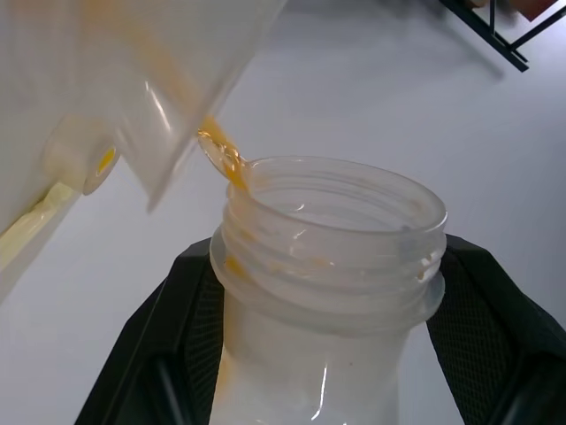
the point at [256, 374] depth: 8.9 centimetres
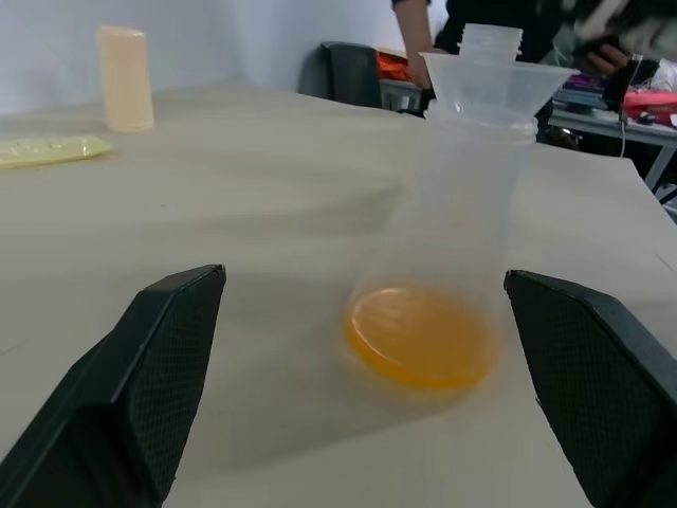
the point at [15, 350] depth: 19.5 centimetres
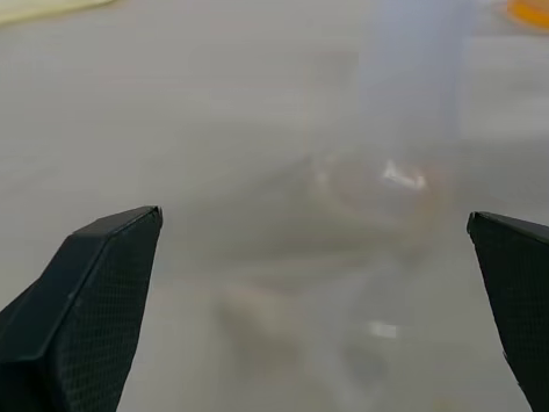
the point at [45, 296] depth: 6.3 centimetres
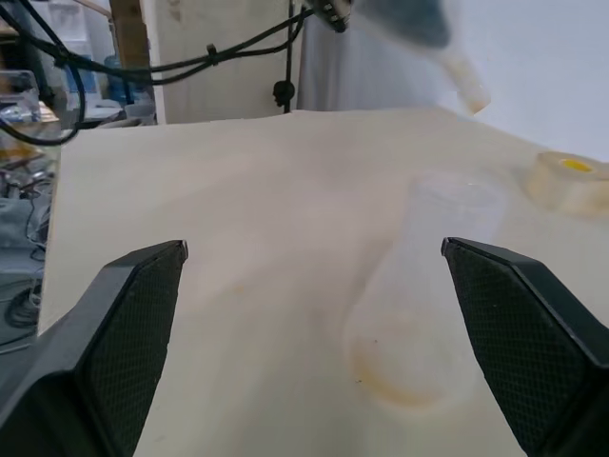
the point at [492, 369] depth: 7.9 centimetres
